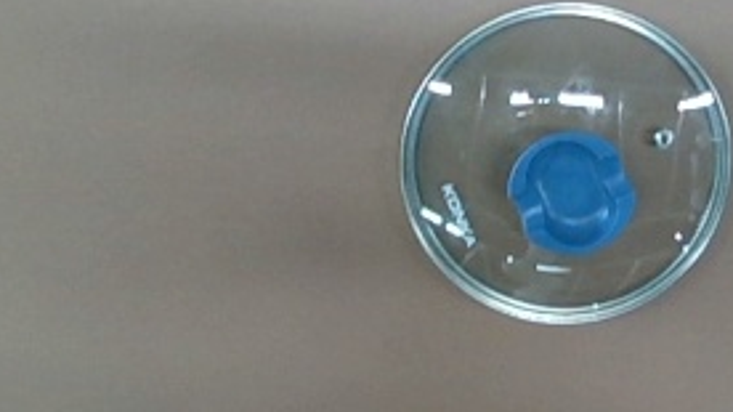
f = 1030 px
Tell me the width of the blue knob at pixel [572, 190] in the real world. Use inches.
roughly 2.1 inches
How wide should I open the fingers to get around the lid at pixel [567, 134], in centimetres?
roughly 17.0 centimetres
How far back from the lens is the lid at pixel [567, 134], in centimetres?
roughly 48.8 centimetres
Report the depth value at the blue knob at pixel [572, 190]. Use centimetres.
roughly 48.8 centimetres
